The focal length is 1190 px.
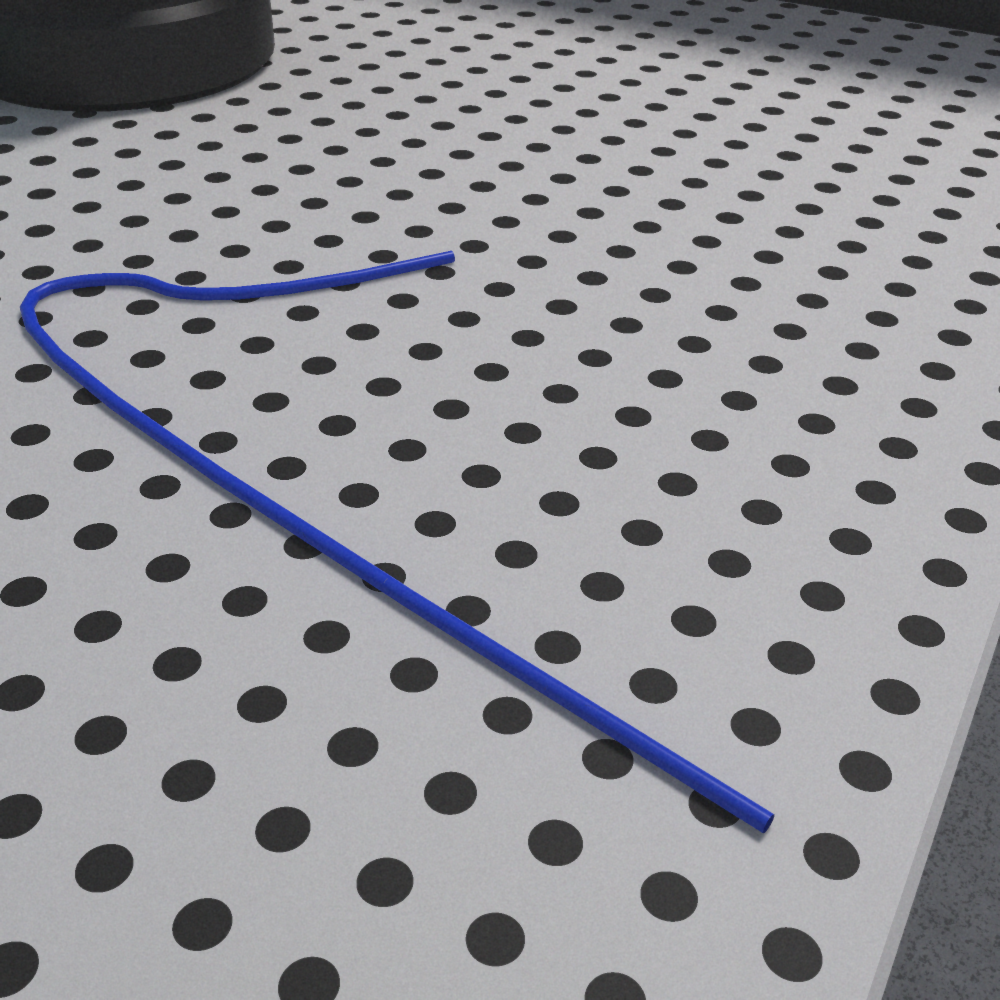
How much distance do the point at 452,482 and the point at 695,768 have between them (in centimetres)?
9.5

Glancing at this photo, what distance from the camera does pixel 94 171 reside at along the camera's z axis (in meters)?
0.406

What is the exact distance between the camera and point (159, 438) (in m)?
0.279

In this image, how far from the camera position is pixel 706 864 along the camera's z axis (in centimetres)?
19.3

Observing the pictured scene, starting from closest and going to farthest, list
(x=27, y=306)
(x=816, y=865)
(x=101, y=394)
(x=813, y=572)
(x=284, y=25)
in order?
(x=816, y=865), (x=813, y=572), (x=101, y=394), (x=27, y=306), (x=284, y=25)

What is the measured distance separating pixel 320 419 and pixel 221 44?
0.768ft

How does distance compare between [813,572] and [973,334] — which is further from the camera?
[973,334]

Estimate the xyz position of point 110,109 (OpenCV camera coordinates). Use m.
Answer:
(-0.147, -0.147, 0.449)

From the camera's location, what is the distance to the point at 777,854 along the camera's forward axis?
0.194 metres

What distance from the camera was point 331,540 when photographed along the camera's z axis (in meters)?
0.249

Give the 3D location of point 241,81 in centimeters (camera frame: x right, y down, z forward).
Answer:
(-10.3, -16.7, 47.6)

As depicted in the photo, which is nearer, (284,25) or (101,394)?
(101,394)

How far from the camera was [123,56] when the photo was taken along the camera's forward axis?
0.436 m

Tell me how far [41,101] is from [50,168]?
0.054 m

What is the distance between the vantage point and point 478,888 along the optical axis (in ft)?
0.618

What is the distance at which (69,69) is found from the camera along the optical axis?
0.436 meters

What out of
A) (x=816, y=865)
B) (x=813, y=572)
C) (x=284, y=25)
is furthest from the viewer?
(x=284, y=25)

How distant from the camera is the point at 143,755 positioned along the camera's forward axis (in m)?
0.208

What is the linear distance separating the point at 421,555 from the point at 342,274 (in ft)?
0.401

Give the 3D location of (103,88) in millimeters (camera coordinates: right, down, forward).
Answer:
(-147, -152, 441)

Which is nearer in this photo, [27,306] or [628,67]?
[27,306]

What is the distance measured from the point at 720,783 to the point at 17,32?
37.9 centimetres

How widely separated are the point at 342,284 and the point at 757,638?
0.171m
